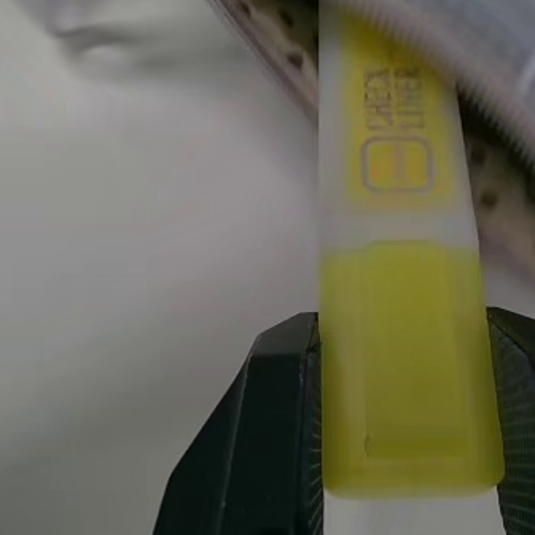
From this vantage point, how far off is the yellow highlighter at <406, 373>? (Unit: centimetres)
Looks like 8.6 cm.
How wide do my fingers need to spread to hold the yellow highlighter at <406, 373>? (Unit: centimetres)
The yellow highlighter at <406, 373>: about 2.4 cm.
